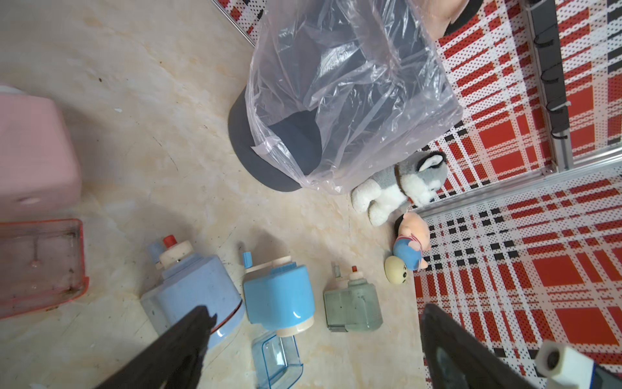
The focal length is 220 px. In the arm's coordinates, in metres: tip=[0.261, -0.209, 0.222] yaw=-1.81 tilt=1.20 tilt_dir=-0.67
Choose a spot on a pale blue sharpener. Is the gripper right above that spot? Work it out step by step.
Pale blue sharpener: at (279, 299)
Where the gripper would land: (157, 325)
Offset right in the image ≈ 0.095 m
Offset up in the image ≈ 0.025 m
Image right, in the arm's axes = (cos(yaw), sin(yaw)) = (cos(-1.81), sin(-1.81)) = (-0.237, -0.972)
Image up, in the arm's axes = (-sin(yaw), cos(yaw)) = (0.972, -0.237)
Move = offset right × image right + offset up × image up = 0.095 × (-0.237, -0.972) + 0.025 × (0.972, -0.237) = (0.002, -0.098) m
Target = tip + move = (0.261, -0.209) + (0.002, -0.098) = (0.263, -0.307) m
Distance to move = √(0.002² + (-0.098)²) = 0.098 m
Lined up (within 0.02 m)? 0.098 ≥ 0.02, so no
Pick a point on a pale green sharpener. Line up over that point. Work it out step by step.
Pale green sharpener: at (351, 304)
Where the gripper would land: (157, 325)
Offset right in the image ≈ 0.249 m
Offset up in the image ≈ 0.032 m
Image right, in the arm's axes = (cos(yaw), sin(yaw)) = (cos(-1.81), sin(-1.81)) = (-0.237, -0.972)
Image up, in the arm's axes = (-sin(yaw), cos(yaw)) = (0.972, -0.237)
Move = offset right × image right + offset up × image up = 0.249 × (-0.237, -0.972) + 0.032 × (0.972, -0.237) = (-0.028, -0.250) m
Target = tip + move = (0.261, -0.209) + (-0.028, -0.250) = (0.233, -0.459) m
Distance to move = √((-0.028)² + (-0.250)²) = 0.252 m
Lined up to begin with (within 0.02 m)? 0.252 ≥ 0.02, so no
